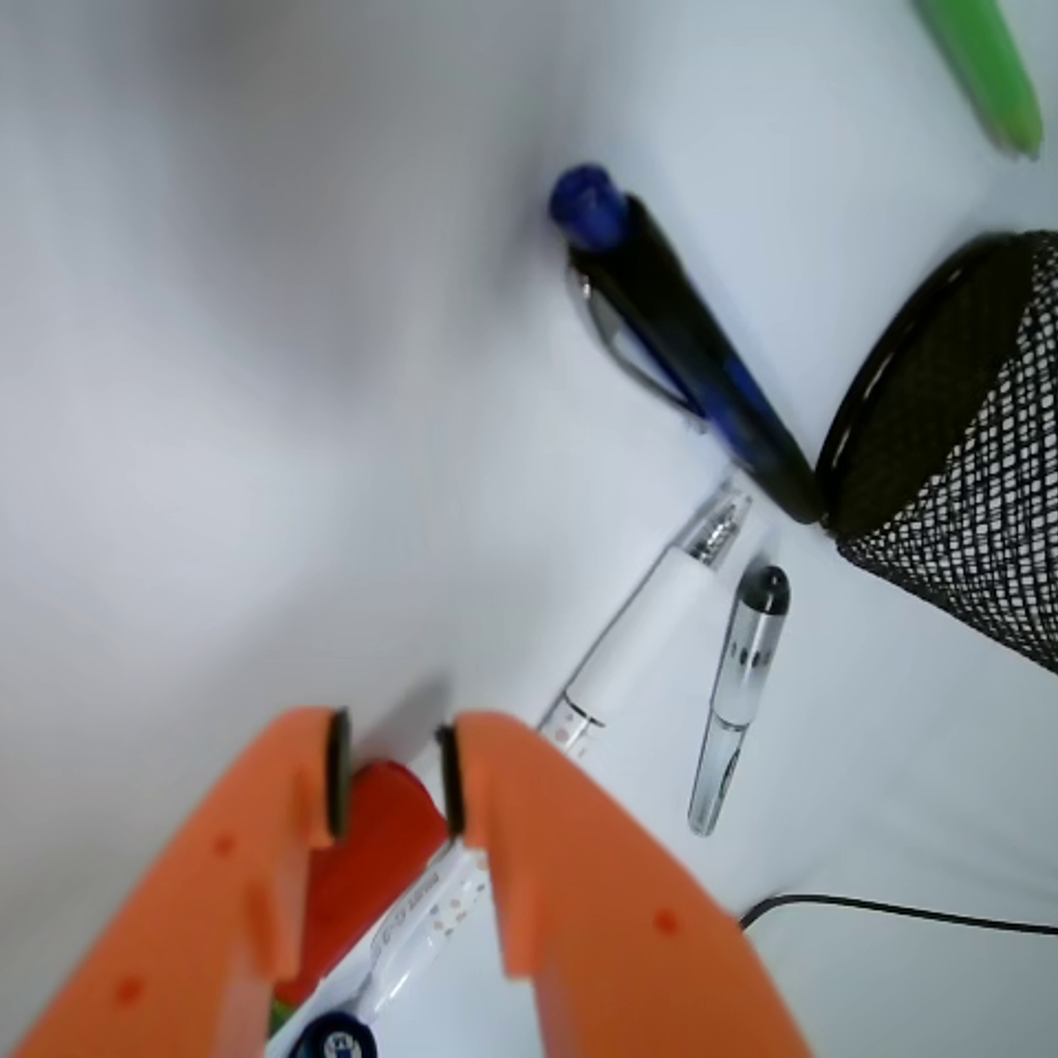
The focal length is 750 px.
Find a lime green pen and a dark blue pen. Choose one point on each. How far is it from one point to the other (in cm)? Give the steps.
Lime green pen: at (990, 67), depth ≈ 12.5 cm
Dark blue pen: at (682, 355), depth ≈ 10.5 cm
Gap across the image ≈ 8.0 cm
Depth gap = 12.5 − 10.5 = 2.0 cm
Total distance = √(gap across the image² + depth gap²) = √(8.0² + 2.0²) = 8.2 cm
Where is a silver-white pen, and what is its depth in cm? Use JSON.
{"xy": [737, 695], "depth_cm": 20.4}
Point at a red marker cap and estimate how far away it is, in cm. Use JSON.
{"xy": [364, 871], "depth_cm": 11.4}
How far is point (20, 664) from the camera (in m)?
0.08
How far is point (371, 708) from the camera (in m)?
0.12
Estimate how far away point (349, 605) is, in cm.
10.4
